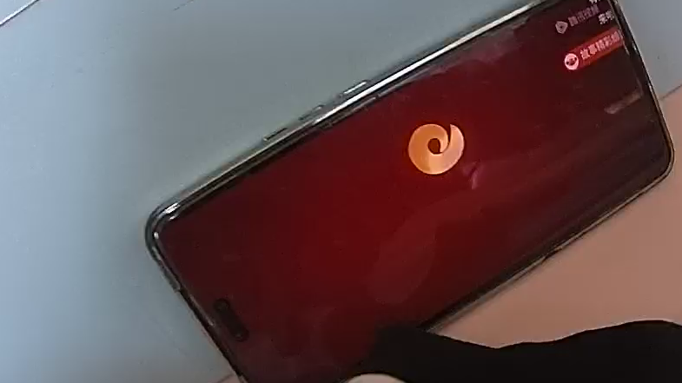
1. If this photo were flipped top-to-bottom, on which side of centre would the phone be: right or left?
right
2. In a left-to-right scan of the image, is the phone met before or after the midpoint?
after
